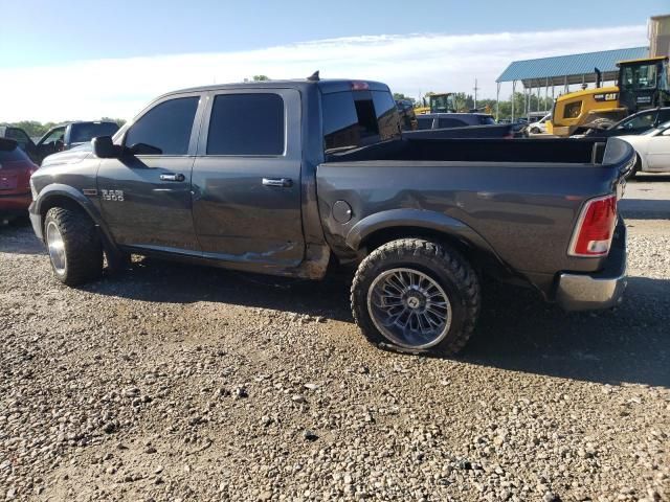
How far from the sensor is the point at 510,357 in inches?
151

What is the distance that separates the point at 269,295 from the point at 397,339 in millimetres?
1688

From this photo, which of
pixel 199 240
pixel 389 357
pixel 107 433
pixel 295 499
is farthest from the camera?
pixel 199 240

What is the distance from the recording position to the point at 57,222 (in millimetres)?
5461

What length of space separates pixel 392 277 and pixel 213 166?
5.81 feet

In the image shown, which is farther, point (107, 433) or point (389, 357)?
point (389, 357)

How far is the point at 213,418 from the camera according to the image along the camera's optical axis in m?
3.19

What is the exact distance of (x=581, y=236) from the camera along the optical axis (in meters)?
3.26

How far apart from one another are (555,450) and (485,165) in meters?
1.70

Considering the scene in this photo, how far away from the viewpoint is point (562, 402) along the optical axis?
3.25 meters

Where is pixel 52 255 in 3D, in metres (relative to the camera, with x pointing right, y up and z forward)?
(-2.96, -0.05, 5.77)

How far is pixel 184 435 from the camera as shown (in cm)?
304

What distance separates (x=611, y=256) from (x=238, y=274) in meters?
3.61

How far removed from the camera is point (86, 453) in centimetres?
291

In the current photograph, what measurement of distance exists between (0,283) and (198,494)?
15.1 feet

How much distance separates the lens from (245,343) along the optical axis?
13.7 ft

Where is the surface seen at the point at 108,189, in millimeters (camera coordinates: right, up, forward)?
(-2115, 571, 5121)

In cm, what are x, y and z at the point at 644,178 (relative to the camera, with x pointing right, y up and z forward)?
(776, 183, 1377)

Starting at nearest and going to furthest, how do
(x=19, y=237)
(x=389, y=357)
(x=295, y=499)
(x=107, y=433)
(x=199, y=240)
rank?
(x=295, y=499) < (x=107, y=433) < (x=389, y=357) < (x=199, y=240) < (x=19, y=237)

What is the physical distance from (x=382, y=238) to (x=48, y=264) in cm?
468

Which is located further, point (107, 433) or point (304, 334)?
point (304, 334)

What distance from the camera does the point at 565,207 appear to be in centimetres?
324

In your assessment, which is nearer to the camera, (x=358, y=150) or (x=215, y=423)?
(x=215, y=423)
